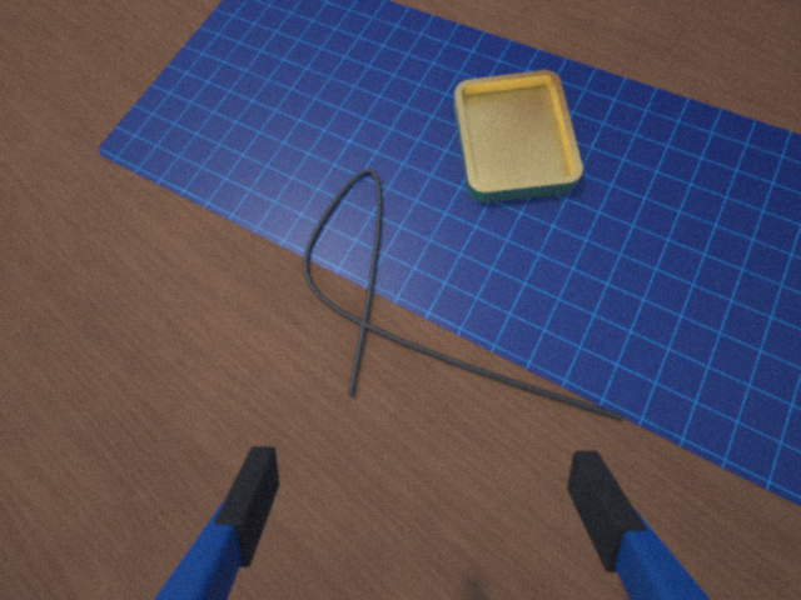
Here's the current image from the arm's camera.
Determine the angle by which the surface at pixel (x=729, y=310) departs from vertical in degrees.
90
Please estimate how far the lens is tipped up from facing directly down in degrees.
18
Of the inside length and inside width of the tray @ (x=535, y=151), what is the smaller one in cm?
7.3
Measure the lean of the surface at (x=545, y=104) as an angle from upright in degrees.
90
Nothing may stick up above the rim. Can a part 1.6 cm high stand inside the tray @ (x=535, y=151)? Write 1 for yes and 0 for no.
0
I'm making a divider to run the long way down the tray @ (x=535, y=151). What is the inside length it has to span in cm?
9.4
